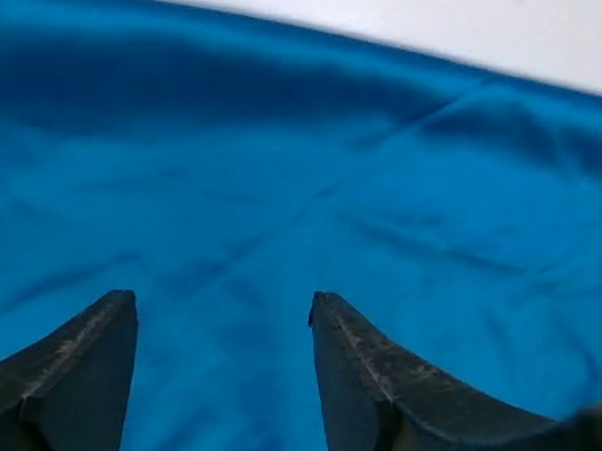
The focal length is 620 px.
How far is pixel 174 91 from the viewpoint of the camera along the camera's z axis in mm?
256

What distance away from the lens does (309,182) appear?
0.949 ft

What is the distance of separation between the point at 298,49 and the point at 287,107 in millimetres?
26

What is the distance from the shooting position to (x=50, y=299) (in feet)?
0.829

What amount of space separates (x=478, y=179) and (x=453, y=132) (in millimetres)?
30

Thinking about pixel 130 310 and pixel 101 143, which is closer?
pixel 130 310

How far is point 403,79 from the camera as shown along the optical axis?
299 mm

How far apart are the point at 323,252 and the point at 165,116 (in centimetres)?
10.0

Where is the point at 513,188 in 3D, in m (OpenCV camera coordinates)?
(0.113, -0.020, 0.339)

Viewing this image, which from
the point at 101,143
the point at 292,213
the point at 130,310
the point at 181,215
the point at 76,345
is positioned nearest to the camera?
the point at 76,345

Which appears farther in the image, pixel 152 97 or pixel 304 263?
pixel 304 263

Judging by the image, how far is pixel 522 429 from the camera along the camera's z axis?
0.211ft

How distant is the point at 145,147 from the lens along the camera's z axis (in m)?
0.255

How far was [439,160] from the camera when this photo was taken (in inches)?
12.45

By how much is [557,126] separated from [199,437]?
25.0 cm

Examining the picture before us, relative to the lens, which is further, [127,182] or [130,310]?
[127,182]

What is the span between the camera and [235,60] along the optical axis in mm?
264

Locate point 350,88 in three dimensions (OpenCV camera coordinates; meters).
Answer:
(0.022, -0.064, 0.289)

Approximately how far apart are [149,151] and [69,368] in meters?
0.176

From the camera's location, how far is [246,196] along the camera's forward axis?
27.8cm

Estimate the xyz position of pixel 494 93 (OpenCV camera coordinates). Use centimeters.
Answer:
(9.8, -6.8, 32.3)

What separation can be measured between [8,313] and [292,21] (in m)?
0.175

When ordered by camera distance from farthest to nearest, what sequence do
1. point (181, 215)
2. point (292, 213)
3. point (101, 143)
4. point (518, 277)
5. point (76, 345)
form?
point (518, 277) → point (292, 213) → point (181, 215) → point (101, 143) → point (76, 345)
